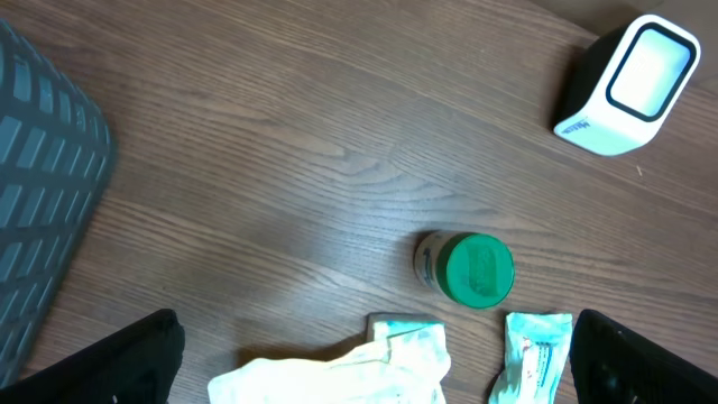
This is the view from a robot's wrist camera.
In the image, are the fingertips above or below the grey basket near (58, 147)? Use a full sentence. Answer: The fingertips appear below the grey basket near (58, 147) in the image.
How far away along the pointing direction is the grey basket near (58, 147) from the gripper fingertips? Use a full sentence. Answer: The gripper's remaining advance to be level with the grey basket near (58, 147) is 6 inches.
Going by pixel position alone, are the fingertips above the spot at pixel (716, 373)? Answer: Yes.
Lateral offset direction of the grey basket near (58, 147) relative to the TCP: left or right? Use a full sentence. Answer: To bring the tool in line with the grey basket near (58, 147), nudge it left.
